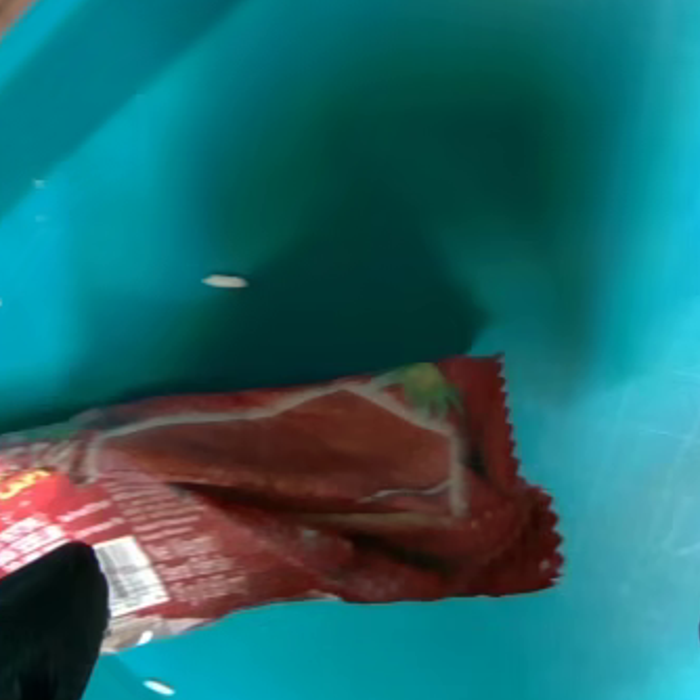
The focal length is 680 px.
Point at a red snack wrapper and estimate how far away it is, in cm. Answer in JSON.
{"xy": [248, 497], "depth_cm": 10.9}
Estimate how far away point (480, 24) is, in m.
0.103
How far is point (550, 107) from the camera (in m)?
0.107
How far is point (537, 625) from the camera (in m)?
0.152
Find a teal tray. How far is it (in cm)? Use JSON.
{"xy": [686, 179], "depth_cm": 10.9}
